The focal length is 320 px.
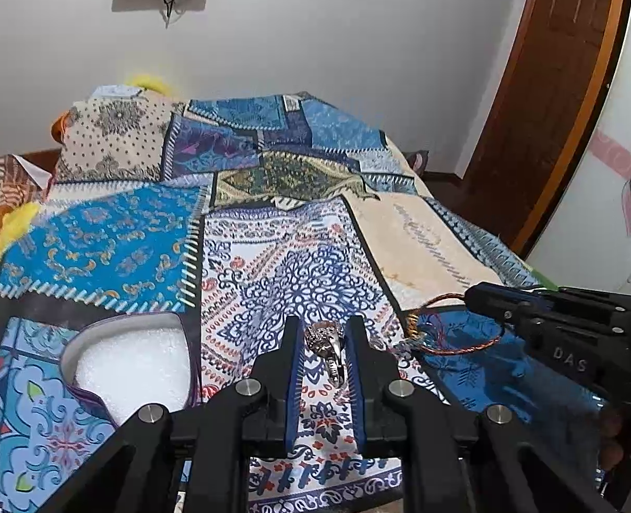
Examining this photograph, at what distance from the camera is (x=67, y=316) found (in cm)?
20.3

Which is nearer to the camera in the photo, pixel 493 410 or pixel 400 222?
pixel 493 410

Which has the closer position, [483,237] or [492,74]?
[483,237]

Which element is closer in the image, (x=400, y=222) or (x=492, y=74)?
(x=400, y=222)

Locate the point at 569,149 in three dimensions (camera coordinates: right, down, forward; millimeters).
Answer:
(958, -399, 881)

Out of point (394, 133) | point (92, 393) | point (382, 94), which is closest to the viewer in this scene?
point (92, 393)

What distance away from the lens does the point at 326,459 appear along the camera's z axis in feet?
0.457

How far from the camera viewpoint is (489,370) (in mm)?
190

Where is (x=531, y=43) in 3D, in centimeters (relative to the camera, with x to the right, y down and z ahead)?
(135.9, -134.1, 134.6)

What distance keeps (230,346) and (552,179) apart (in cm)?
129.9

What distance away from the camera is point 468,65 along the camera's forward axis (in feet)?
5.275

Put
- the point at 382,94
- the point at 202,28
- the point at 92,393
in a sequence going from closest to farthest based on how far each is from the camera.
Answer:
the point at 92,393 < the point at 202,28 < the point at 382,94

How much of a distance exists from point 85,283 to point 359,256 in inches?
10.12

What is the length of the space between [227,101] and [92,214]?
2.062 feet

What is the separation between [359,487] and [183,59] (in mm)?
1509

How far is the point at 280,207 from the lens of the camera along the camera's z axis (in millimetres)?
388

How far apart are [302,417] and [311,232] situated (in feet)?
0.633

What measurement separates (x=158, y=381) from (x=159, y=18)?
1425mm

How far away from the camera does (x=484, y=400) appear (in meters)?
0.166

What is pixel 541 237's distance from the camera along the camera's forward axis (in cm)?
110.4

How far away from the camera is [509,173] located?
1687 millimetres

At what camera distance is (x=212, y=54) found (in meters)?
1.155

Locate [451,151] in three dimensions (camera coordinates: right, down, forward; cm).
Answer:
(98.2, -75.3, 208.3)
